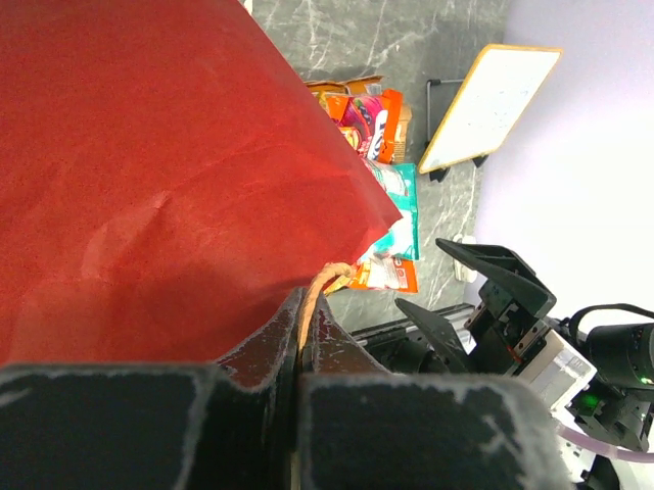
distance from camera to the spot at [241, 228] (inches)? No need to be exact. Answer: About 6 in.
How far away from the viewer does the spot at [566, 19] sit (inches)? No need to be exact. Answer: About 31 in.
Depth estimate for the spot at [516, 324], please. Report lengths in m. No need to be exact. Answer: About 0.38 m.
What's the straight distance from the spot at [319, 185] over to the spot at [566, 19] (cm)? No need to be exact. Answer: About 89 cm.
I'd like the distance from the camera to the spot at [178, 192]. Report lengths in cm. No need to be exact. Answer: About 15 cm.
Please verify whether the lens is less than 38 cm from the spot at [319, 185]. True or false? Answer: True.
